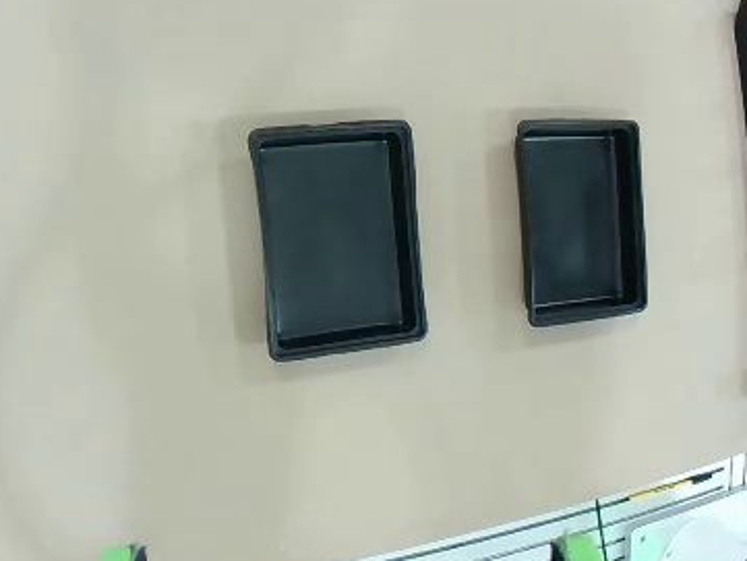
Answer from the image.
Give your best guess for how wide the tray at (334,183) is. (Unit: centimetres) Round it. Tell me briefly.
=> Maybe 13 centimeters.
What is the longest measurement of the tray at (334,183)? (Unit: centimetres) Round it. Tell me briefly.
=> About 19 centimeters.
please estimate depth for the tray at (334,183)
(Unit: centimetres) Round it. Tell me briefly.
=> Estimated at 63 centimeters.
